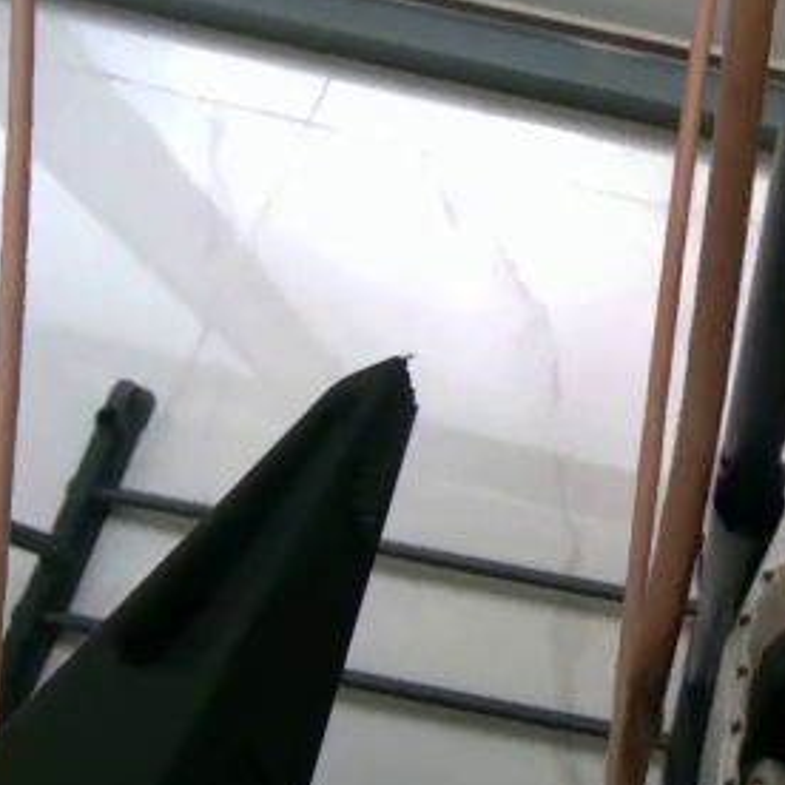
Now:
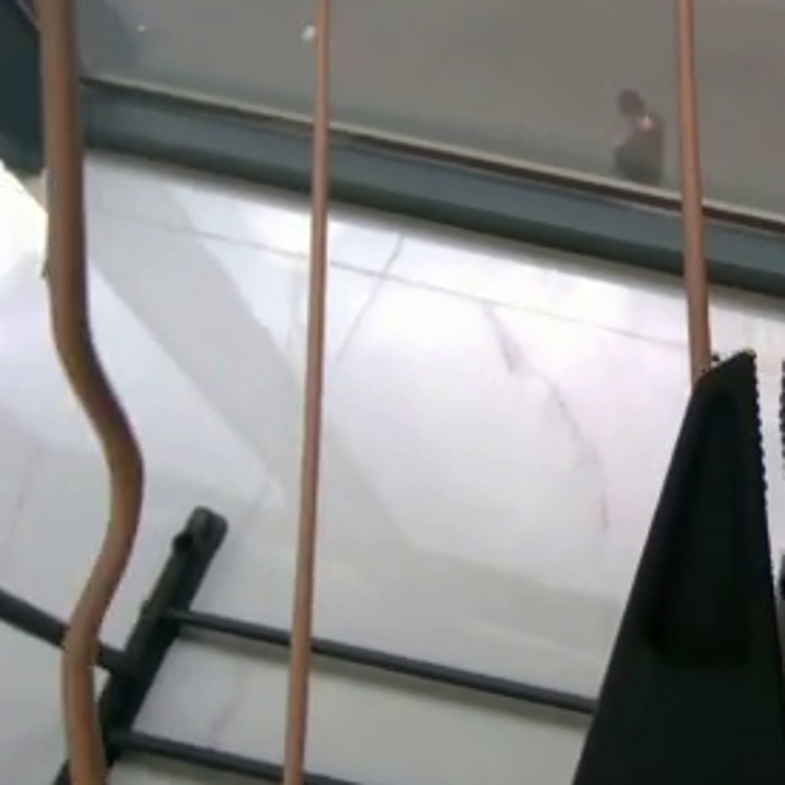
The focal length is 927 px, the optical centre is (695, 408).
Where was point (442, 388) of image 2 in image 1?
[380, 246]
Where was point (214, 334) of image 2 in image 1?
[128, 188]
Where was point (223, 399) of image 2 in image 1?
[143, 260]
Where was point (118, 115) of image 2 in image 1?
out of view
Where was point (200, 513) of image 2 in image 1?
[123, 386]
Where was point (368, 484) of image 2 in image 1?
[304, 351]
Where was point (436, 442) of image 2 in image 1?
[376, 305]
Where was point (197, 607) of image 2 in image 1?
[128, 485]
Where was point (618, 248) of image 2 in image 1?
[567, 92]
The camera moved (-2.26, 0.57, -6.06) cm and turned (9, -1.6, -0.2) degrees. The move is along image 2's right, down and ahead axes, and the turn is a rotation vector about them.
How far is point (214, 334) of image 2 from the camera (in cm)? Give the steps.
Same point in image 1: (128, 188)
Lens distortion: too large to triangulate
Depth ≈ 131.5 cm
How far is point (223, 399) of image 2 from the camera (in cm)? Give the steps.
Same point in image 1: (143, 260)
Lens distortion: too large to triangulate
Depth ≈ 126.6 cm
